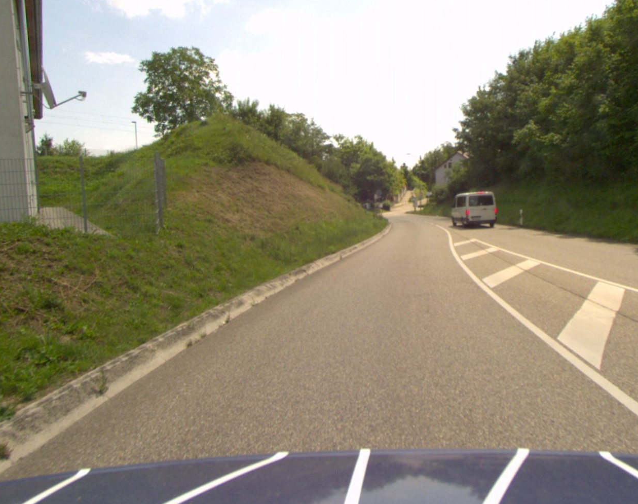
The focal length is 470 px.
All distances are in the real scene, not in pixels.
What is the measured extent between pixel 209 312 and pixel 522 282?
6.80 metres

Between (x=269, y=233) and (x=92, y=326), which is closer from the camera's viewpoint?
(x=92, y=326)

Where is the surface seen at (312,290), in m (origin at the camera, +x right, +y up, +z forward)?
(-0.07, -0.80, 10.37)

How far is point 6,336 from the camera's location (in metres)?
5.12

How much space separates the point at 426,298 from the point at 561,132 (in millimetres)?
21715

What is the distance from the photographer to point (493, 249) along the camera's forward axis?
56.4 feet

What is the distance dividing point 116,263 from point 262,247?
18.3 ft

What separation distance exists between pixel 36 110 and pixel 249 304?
237 inches

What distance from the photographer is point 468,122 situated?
4995 centimetres

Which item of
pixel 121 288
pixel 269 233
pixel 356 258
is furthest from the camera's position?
pixel 356 258

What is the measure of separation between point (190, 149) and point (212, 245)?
38.8 ft

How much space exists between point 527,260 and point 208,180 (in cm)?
1053

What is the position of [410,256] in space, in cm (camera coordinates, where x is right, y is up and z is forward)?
(343, -12, 1680)

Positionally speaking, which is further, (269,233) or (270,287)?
(269,233)

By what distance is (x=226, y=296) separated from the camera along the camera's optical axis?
27.9 feet

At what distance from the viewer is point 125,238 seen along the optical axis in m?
9.52

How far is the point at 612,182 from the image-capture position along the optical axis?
22.6 meters

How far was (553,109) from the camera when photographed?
90.1ft

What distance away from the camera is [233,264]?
1079cm

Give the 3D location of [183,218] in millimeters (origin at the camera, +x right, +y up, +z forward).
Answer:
(-3328, 895, 12192)

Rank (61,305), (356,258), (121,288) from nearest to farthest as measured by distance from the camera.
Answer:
1. (61,305)
2. (121,288)
3. (356,258)

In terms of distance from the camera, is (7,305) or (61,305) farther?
(61,305)

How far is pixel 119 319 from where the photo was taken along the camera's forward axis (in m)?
6.24
